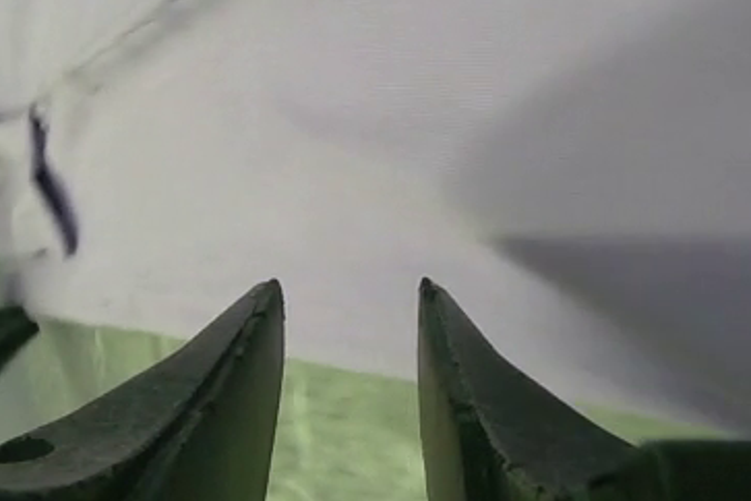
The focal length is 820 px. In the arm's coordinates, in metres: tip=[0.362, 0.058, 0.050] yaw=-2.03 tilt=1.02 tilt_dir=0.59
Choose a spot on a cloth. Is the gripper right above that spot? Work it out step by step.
Cloth: at (601, 21)
Spot straight below the gripper: (498, 248)
Error right in the image ≈ 0.021 m
Error up in the image ≈ 0.050 m
Image right, in the arm's axes = (cos(yaw), sin(yaw)) = (cos(-2.03), sin(-2.03)) = (-0.443, -0.896)
Image up, in the arm's axes = (-sin(yaw), cos(yaw)) = (0.896, -0.443)
Move = error right × image right + error up × image up = 0.021 × (-0.443, -0.896) + 0.050 × (0.896, -0.443) = (0.035, -0.041) m
Goal = tip + move = (0.362, 0.058) + (0.035, -0.041) = (0.397, 0.017) m
Distance to move = √(0.035² + (-0.041)²) = 0.054 m
Lined up (within 0.02 m)? 0.054 ≥ 0.02, so no
